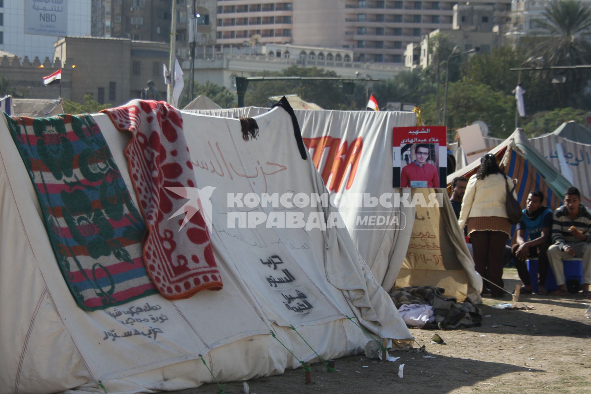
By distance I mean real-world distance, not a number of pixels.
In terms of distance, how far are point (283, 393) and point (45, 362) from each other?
168cm

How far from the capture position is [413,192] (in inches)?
381

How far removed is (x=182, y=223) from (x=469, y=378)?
259 centimetres

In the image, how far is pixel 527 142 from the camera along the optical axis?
14684 millimetres

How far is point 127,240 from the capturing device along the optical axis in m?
5.94

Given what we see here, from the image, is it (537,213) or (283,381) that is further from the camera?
(537,213)

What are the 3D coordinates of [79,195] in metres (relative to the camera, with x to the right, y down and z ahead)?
(-1.57, -0.01, 5.79)

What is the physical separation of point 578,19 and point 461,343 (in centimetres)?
6811

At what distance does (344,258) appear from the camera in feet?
24.5

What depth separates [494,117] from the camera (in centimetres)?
5651

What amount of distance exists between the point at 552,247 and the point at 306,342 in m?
5.34

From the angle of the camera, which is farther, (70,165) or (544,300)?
(544,300)

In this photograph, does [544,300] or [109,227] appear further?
[544,300]

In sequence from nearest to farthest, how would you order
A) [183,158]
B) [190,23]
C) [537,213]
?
[183,158] < [537,213] < [190,23]

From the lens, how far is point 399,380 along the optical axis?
6238mm

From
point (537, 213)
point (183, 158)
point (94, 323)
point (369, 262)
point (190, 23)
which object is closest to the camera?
point (94, 323)

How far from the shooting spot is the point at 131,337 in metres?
5.46

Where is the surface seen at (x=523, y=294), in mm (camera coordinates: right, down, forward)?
(3165, 1356, 11012)

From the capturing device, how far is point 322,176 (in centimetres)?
1046

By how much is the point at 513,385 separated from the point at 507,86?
64.3 meters

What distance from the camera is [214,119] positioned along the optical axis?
23.3ft

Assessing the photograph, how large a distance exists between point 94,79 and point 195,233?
7729 cm

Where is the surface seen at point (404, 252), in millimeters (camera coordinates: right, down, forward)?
(1293, 658, 9463)
